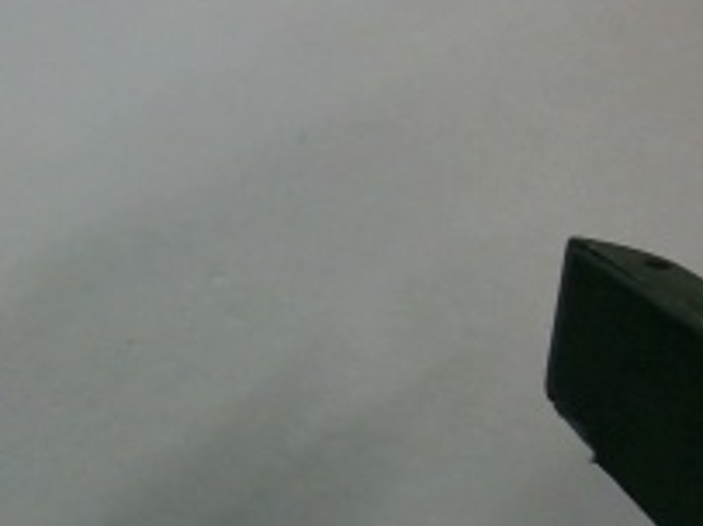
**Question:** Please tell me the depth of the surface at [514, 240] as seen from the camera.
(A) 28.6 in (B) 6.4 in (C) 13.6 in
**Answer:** B

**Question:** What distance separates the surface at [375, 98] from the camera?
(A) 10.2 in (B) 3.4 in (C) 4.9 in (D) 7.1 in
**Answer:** D

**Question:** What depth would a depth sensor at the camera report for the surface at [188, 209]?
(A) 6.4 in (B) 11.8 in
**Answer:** A

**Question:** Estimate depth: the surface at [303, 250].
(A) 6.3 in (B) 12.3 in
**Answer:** A

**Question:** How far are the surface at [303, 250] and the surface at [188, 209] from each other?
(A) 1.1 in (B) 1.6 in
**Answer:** A

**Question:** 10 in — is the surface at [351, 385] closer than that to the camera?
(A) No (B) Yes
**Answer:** B

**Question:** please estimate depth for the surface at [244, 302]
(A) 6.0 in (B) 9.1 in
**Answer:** A

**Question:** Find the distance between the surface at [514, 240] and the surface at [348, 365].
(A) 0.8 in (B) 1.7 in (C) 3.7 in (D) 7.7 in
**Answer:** B

